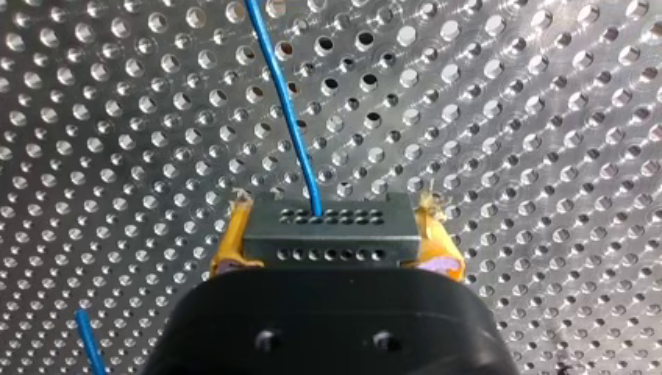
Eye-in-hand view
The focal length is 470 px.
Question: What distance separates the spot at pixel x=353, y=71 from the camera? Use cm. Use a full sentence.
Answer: The camera is separated from the spot at pixel x=353, y=71 by 23 cm.

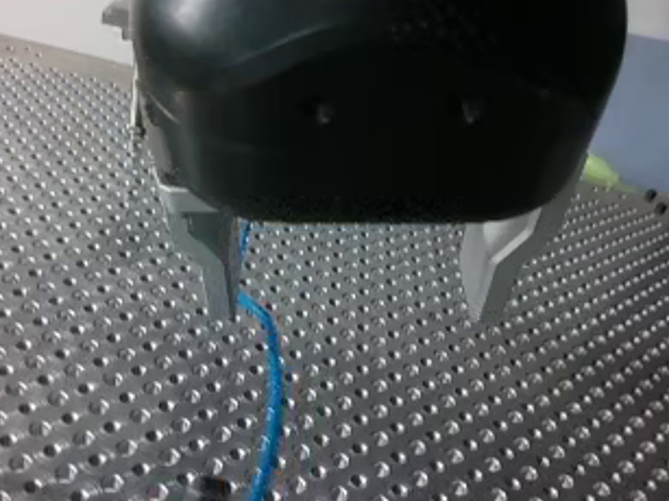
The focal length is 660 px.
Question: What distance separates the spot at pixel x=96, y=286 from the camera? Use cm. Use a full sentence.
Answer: The camera is separated from the spot at pixel x=96, y=286 by 39 cm.

